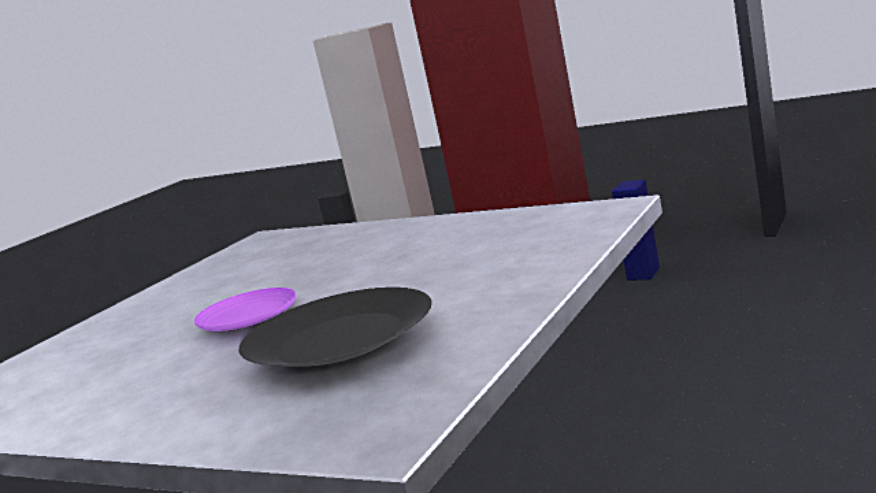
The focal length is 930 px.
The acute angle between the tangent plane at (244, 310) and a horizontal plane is 2°.
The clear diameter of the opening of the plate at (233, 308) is 0.13 metres.
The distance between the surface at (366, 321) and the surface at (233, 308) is 0.26 metres.
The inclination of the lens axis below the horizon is 15°.
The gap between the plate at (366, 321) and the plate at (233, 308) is 0.04 metres.
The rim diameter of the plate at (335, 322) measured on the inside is 0.22 metres.
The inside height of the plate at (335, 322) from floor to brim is 0.02 metres.
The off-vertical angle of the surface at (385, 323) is 90°.
